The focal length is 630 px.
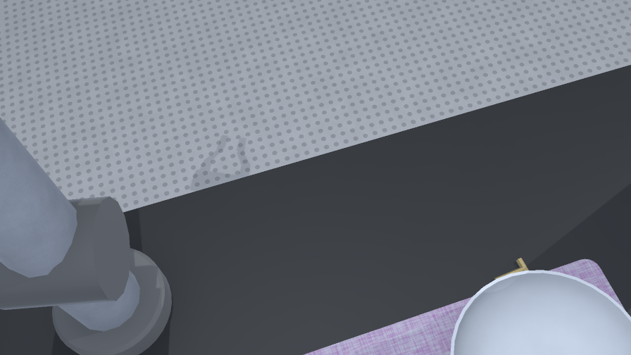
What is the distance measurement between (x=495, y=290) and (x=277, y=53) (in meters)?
1.279

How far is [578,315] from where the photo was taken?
617 millimetres

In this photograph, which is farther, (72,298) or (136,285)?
(136,285)

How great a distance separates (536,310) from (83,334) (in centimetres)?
45.2

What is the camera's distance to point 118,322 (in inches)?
24.48

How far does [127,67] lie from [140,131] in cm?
23.2

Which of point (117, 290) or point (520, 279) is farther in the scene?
point (520, 279)

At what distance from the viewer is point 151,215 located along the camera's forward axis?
727 mm

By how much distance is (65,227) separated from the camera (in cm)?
48.4

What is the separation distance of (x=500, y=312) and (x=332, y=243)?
7.43 inches

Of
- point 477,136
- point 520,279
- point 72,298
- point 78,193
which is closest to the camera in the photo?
point 72,298

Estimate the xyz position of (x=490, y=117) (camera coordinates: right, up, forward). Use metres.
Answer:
(0.212, 0.072, 0.762)

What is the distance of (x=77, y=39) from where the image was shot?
1.854 m

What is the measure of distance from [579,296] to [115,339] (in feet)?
1.497

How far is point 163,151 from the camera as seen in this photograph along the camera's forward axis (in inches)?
64.53

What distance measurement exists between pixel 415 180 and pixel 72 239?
0.386m

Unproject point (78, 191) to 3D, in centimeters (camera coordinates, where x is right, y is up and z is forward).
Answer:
(-60.0, -3.7, 159.5)

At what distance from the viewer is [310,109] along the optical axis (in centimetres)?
167.3

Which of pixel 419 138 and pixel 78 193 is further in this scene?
pixel 78 193

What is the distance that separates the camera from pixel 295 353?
638 millimetres

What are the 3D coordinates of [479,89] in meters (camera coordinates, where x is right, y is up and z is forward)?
(0.433, 0.232, 1.667)

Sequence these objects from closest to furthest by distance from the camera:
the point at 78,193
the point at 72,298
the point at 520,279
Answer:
1. the point at 72,298
2. the point at 520,279
3. the point at 78,193

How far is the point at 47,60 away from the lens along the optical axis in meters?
1.820
